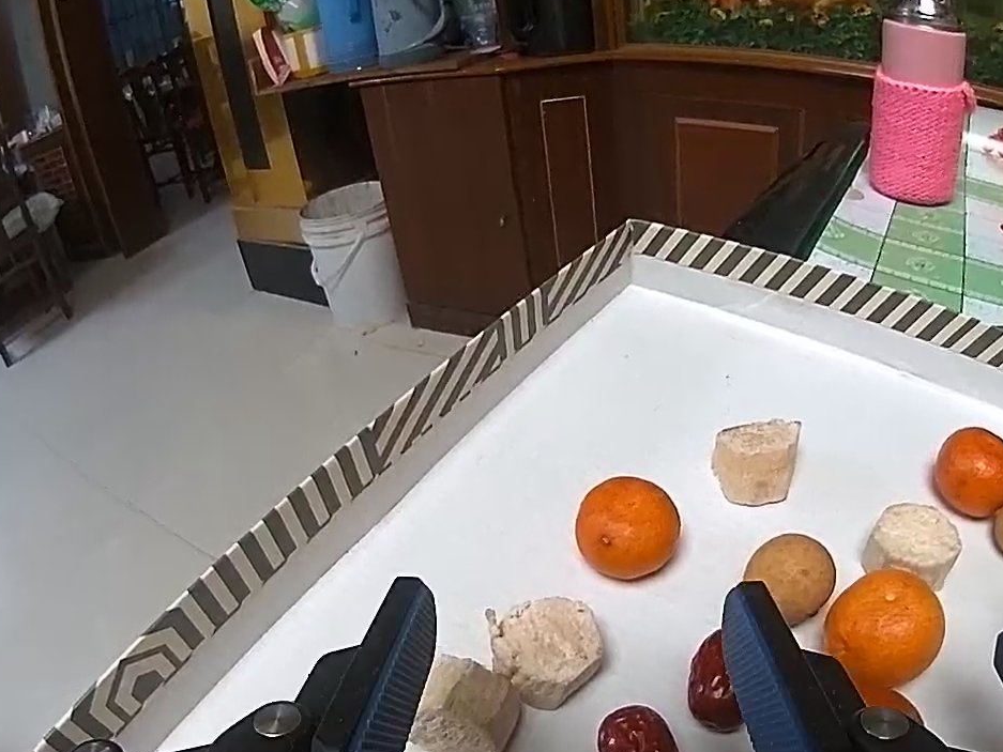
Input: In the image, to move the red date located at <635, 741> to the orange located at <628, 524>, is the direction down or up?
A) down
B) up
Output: B
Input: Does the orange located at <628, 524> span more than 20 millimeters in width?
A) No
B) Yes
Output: B
